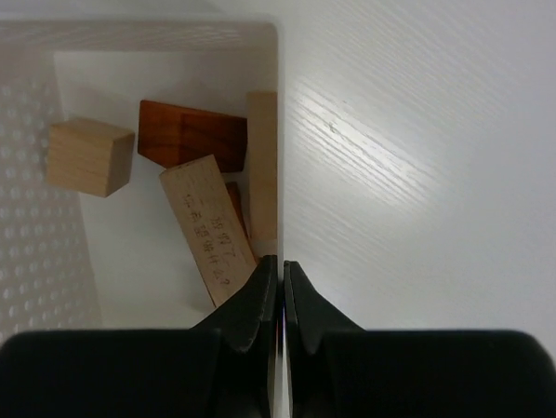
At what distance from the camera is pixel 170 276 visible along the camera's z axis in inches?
9.16

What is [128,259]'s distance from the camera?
8.98 inches

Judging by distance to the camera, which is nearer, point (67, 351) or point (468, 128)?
point (67, 351)

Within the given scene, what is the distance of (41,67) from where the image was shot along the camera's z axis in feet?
0.604

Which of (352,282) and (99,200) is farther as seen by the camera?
(352,282)

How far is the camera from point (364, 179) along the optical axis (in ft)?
0.717

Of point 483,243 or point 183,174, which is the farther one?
point 483,243

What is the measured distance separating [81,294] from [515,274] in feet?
0.925

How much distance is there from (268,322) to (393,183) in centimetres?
16.1

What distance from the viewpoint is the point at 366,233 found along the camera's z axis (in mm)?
230

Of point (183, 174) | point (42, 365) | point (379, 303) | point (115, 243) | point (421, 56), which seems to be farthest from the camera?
point (379, 303)

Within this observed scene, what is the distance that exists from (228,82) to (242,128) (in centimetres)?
2.6

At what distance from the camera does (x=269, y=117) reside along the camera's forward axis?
0.159 m

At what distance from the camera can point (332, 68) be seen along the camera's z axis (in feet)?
0.649

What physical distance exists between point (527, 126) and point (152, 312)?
0.260 metres

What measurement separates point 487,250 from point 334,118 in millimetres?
136

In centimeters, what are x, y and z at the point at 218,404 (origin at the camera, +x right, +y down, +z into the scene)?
(-0.6, 2.0, 3.7)

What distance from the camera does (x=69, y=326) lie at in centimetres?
21.2

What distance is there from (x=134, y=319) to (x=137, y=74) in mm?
154

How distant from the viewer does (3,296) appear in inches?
6.72

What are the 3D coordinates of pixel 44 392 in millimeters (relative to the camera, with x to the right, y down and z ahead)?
(-20, 15, 30)

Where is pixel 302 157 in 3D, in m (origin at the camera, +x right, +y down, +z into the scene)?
(0.014, -0.030, 0.213)

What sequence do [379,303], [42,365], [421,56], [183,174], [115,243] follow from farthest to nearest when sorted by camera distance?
1. [379,303]
2. [115,243]
3. [421,56]
4. [183,174]
5. [42,365]
